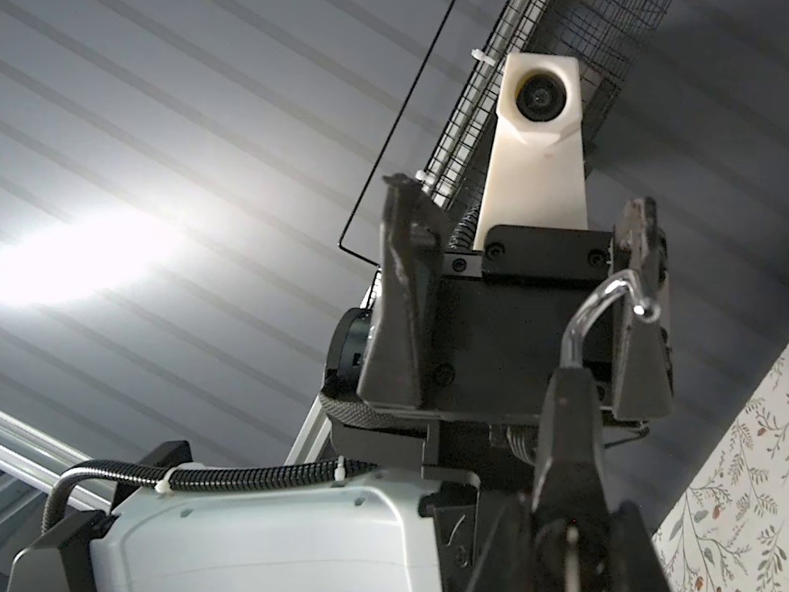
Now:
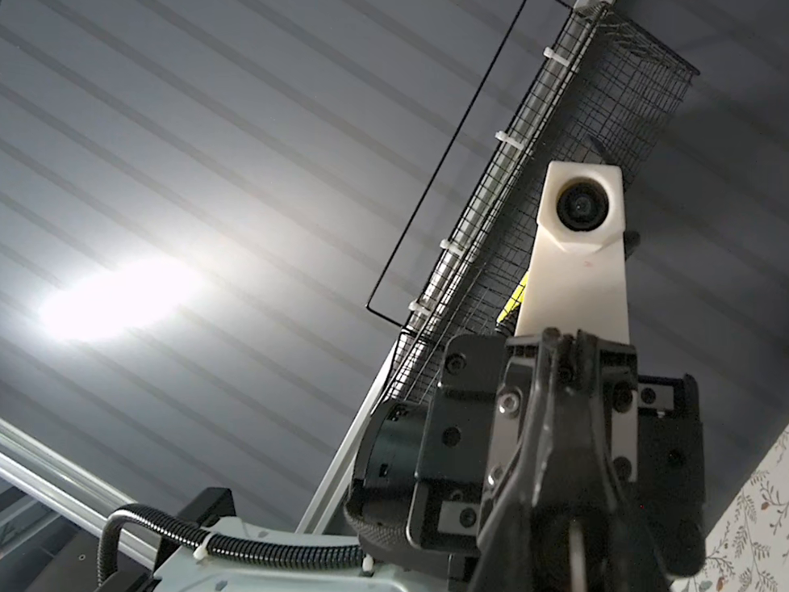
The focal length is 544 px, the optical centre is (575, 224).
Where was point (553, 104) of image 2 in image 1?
[532, 19]
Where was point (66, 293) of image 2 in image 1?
[12, 247]
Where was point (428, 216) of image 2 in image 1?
[401, 147]
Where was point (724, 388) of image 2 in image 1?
[714, 318]
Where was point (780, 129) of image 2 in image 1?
[774, 44]
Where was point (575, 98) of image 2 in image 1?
[557, 12]
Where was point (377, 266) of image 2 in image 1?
[349, 203]
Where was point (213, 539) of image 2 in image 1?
[175, 474]
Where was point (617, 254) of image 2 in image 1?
moved
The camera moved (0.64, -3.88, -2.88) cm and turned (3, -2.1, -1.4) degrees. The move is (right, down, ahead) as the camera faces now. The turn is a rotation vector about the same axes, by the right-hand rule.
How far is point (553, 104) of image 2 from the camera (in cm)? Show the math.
In image 1: (532, 19)
Lens distortion: small, but non-square pixels can throw off triangulation
Estimated depth ~ 54.1 cm
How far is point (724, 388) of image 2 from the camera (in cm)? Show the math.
In image 1: (714, 318)
Lens distortion: small, but non-square pixels can throw off triangulation
Estimated depth ~ 60.3 cm
